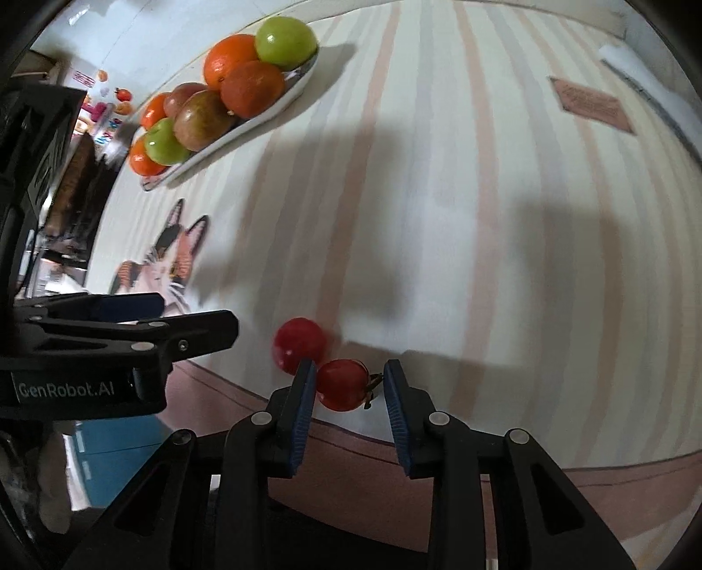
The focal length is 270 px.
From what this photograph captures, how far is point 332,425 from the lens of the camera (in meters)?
0.14

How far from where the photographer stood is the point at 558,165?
0.11m

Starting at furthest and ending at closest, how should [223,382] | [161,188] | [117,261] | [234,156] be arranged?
[117,261]
[161,188]
[234,156]
[223,382]

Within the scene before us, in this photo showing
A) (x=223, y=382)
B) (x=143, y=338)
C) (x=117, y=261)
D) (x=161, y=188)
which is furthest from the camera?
(x=117, y=261)

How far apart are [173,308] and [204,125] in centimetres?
16.9

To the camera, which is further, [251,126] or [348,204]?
[251,126]

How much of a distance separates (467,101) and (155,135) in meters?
0.29

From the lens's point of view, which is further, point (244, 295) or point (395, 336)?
point (244, 295)

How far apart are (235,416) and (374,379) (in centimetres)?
10.9

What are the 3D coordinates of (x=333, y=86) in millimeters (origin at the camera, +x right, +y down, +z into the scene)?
(-14, -187, 186)

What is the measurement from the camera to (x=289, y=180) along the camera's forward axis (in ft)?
0.59

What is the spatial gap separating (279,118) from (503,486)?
11.08 inches

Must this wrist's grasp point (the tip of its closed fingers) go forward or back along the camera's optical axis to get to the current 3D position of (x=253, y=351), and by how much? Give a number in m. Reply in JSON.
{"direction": "forward", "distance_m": 0.037}

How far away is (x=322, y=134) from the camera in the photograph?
0.18 metres

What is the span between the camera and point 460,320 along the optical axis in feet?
0.41

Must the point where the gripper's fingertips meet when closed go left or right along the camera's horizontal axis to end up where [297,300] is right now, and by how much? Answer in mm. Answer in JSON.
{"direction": "left", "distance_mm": 32}

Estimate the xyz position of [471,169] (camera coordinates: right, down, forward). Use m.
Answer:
(0.070, -0.074, 0.132)

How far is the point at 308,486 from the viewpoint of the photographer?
0.14 meters

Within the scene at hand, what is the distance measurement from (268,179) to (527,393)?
219 millimetres

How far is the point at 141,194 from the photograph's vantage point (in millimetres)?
305

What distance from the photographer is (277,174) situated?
7.32 inches

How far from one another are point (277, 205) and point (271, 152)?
0.06 m

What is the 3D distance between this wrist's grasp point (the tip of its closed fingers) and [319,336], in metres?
0.02

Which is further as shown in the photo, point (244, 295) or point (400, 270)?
point (244, 295)

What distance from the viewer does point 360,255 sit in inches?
5.87

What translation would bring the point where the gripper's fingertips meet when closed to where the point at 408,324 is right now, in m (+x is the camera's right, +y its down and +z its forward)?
(0.028, -0.023, 0.004)

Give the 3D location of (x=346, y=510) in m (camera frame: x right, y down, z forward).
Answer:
(-0.002, 0.127, 0.126)
